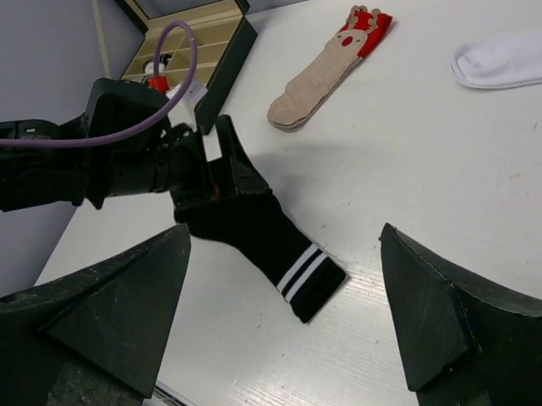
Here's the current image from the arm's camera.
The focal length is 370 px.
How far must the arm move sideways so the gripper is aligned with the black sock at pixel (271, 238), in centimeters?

left by 3.0

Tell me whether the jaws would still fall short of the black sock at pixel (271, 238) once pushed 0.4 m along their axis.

no

